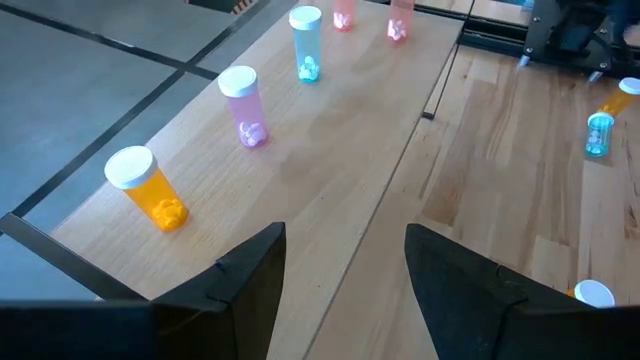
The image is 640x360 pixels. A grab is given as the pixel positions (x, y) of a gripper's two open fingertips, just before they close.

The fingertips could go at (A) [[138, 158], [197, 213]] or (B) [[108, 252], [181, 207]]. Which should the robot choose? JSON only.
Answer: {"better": "A", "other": "slips"}

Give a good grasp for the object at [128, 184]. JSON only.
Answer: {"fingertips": [[117, 218], [186, 170]]}

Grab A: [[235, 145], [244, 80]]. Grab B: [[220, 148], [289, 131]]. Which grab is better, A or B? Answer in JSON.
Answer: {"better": "A", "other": "misses"}

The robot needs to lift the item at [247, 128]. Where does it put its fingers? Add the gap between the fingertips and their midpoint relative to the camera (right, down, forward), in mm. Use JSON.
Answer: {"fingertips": [[214, 117], [277, 101]], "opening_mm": 49, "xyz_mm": [-57, -55, 245]}

